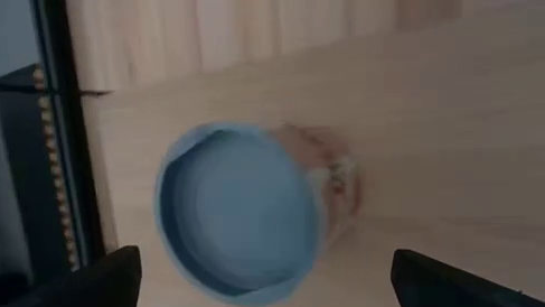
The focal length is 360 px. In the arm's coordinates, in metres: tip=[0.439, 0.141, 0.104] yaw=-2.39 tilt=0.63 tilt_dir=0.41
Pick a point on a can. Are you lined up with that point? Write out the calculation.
Can: pixel (241, 213)
Where the gripper would land if lowered straight down: (288, 261)
Error right in the image ≈ -0.015 m
Error up in the image ≈ 0.014 m
Image right, in the arm's axes = (cos(yaw), sin(yaw)) = (cos(-2.39), sin(-2.39)) = (-0.731, -0.683)
Image up, in the arm's axes = (-sin(yaw), cos(yaw)) = (0.683, -0.731)
Move = error right × image right + error up × image up = -0.015 × (-0.731, -0.683) + 0.014 × (0.683, -0.731) = (0.021, 0.000) m
New position = tip + move = (0.439, 0.141) + (0.021, 0.000) = (0.460, 0.141) m
Distance to move = √(0.021² + 0.000²) = 0.021 m
Lined up (within 0.02 m)? 0.021 ≥ 0.02, so no
